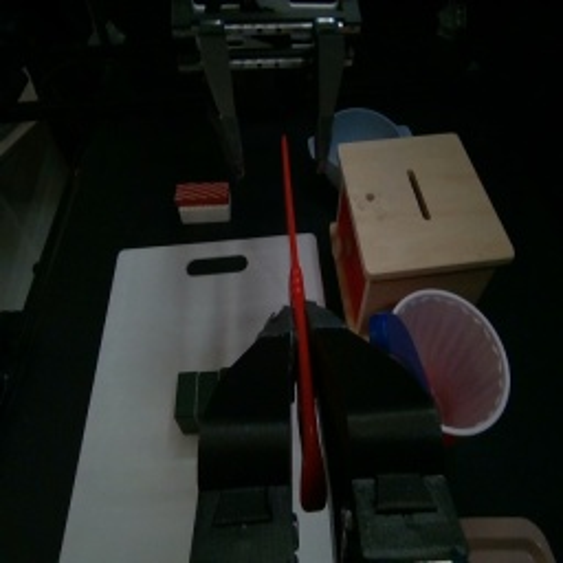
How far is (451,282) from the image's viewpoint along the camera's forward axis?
0.358m

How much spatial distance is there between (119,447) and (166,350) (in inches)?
3.56

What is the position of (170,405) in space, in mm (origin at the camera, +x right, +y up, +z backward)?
(-124, -101, -375)

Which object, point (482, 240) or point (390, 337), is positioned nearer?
point (390, 337)

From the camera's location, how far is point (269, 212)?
1.673ft

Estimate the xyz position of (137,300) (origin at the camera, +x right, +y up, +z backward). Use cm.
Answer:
(-18.6, -1.7, -43.7)

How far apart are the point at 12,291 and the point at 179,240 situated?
20.7cm

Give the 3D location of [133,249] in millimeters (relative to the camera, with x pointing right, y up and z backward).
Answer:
(-209, 34, -476)

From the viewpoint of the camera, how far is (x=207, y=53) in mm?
227

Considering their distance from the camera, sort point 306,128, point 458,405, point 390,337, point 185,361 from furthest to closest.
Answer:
point 306,128
point 185,361
point 458,405
point 390,337

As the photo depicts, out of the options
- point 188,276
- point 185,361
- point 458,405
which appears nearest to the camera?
point 458,405

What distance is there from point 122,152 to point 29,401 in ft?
1.069

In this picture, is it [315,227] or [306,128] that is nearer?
[315,227]

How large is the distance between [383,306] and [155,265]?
298mm

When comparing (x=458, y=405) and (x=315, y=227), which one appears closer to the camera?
(x=458, y=405)

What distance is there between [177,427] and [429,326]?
273mm

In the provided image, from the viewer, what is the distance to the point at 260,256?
47.1 cm

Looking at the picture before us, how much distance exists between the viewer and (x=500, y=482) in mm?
341

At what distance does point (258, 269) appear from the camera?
46.0 cm

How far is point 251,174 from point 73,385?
0.328 meters

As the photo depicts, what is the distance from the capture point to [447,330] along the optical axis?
1.102 ft

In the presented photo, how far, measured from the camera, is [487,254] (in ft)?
1.106

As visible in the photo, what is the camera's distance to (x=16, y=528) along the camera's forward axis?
12.58 inches
